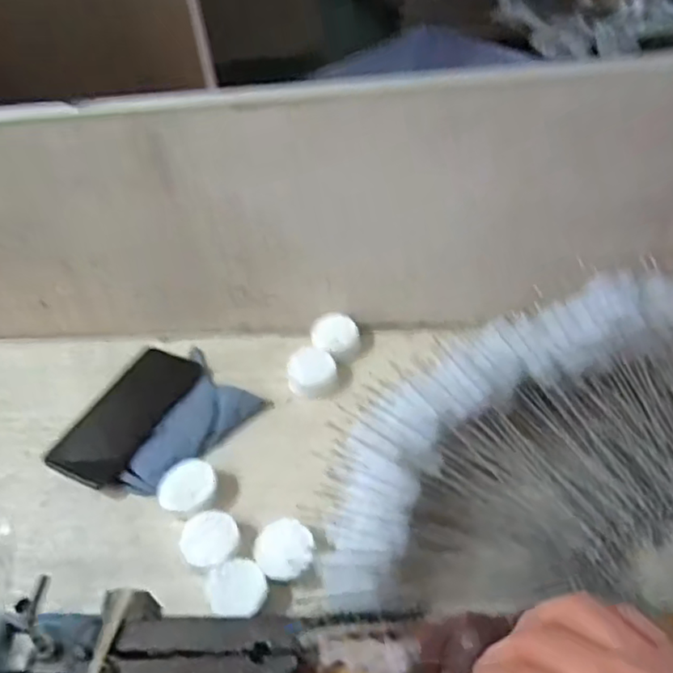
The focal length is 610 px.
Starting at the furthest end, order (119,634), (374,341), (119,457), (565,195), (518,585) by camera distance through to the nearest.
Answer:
(374,341) > (119,457) > (565,195) > (518,585) > (119,634)

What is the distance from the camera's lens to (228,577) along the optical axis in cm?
48.2

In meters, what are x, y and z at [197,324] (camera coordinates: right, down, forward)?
(-0.154, -0.013, 0.673)

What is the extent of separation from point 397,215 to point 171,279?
0.241 m

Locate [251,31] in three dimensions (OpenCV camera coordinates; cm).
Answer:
(-33.8, -121.1, 240.4)

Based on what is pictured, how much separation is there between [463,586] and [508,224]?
1.061 ft

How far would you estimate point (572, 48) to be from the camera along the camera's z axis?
252.8 centimetres

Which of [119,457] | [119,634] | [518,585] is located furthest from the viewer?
[119,457]

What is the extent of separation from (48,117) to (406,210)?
0.321 m

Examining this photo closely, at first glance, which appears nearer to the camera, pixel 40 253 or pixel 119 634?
pixel 119 634

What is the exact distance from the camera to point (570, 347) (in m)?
0.532

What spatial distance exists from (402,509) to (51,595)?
30.0 cm

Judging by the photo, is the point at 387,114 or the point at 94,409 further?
the point at 94,409

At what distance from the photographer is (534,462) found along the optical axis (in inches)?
19.75

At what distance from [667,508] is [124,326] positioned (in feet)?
1.850

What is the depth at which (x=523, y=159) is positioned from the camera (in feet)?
1.691

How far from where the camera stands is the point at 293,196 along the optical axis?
0.563 metres

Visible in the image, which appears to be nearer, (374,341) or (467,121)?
(467,121)

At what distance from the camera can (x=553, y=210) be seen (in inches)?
21.58

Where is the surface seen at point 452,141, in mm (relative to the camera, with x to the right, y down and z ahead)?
(100, -168, 522)

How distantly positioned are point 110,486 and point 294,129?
0.361 metres

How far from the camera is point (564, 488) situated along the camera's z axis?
1.639 ft

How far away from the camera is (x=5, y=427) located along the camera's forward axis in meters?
0.607
